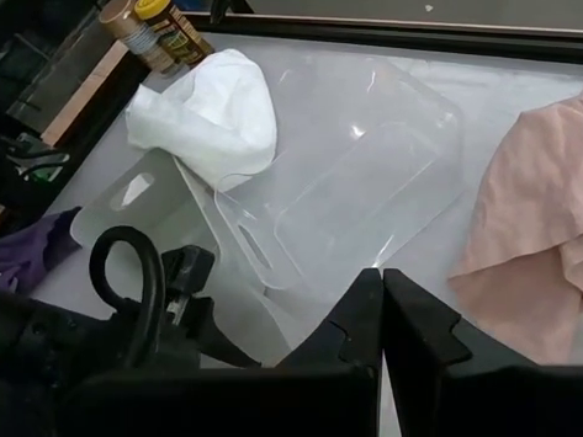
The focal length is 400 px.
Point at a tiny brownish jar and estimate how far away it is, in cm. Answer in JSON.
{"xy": [184, 43], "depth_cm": 58.1}
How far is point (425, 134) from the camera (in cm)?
39.8
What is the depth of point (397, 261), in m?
0.35
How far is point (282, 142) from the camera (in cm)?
47.5
